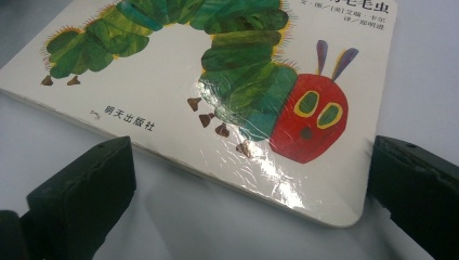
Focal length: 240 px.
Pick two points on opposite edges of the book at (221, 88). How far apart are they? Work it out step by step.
Actual span ≈ 16.7 cm
Opposite edges: (17, 54), (378, 115)
Apparent span = √((378 − 17)² + (115 − 54)²) = 366 px
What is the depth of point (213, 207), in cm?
9.7
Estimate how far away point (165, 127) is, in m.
0.09
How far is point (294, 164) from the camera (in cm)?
8.3
